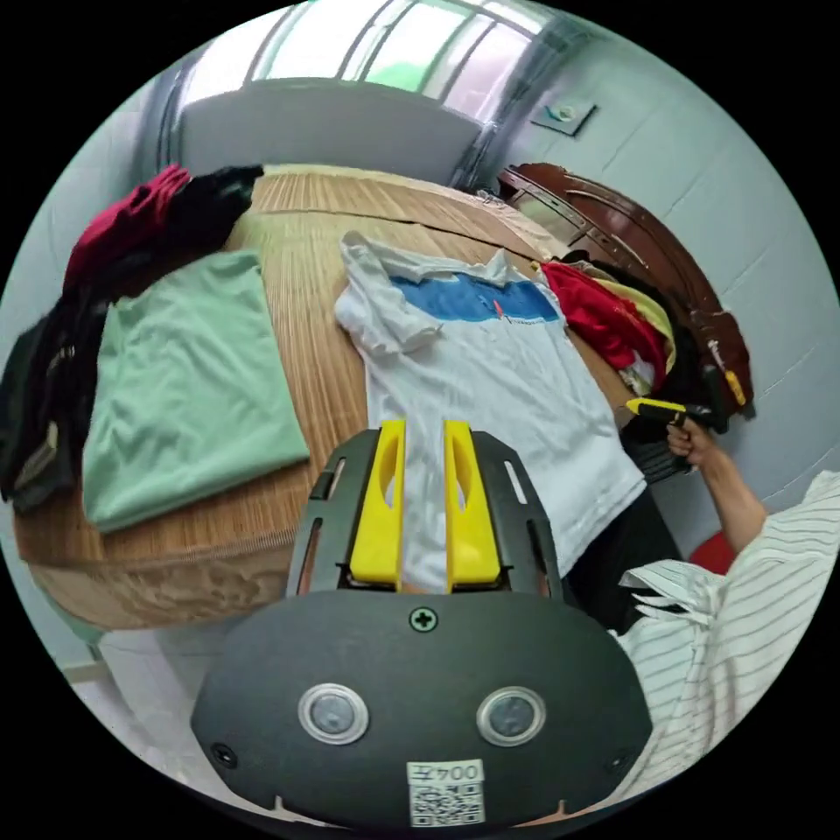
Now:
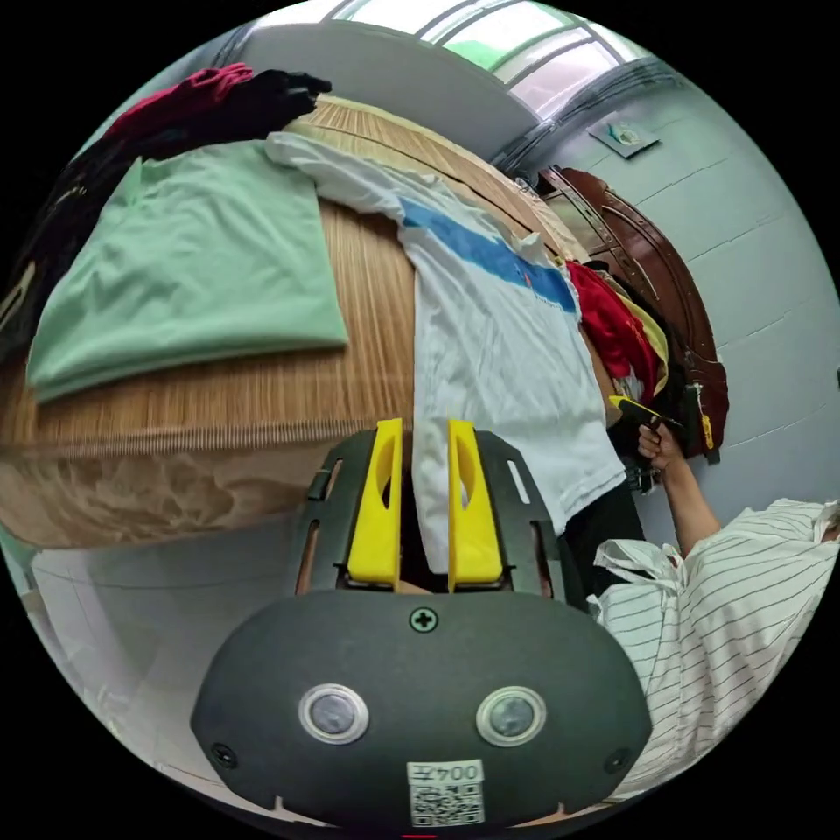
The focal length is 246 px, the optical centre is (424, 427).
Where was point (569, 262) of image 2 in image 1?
[544, 264]
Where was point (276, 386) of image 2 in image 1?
[264, 503]
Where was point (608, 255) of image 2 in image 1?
[586, 239]
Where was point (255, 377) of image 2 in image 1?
[249, 500]
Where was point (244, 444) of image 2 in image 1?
[251, 550]
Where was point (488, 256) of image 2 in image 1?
[447, 302]
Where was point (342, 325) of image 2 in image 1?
[302, 439]
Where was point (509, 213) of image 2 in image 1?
[472, 236]
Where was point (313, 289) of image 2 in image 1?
[275, 412]
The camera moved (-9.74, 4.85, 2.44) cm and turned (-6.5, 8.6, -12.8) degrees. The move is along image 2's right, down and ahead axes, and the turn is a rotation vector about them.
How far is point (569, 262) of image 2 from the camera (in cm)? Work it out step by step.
Same point in image 1: (544, 264)
Lens distortion: too large to triangulate
Depth by eye ≈ 81.6 cm
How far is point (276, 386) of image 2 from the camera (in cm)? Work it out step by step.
Same point in image 1: (264, 503)
Lens distortion: too large to triangulate
Depth by eye ≈ 18.2 cm
